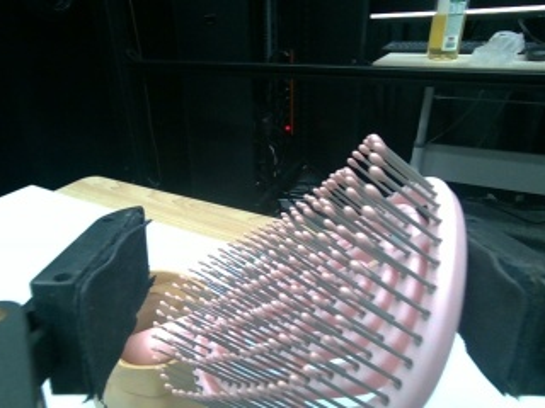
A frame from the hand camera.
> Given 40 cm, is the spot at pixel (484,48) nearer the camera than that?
no
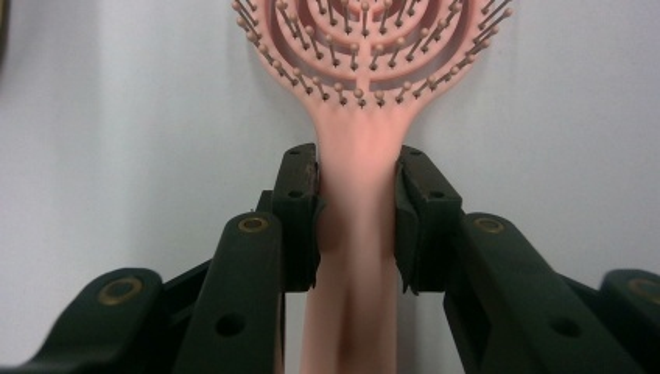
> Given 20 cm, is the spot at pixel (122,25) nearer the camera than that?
yes
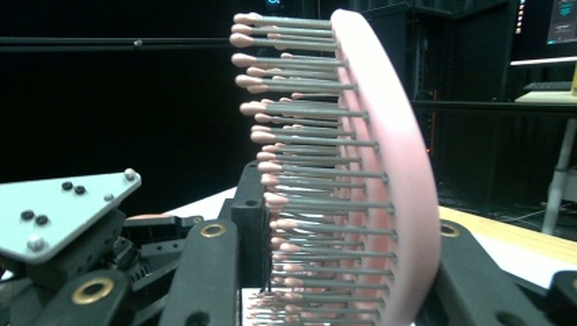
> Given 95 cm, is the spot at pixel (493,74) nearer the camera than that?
no
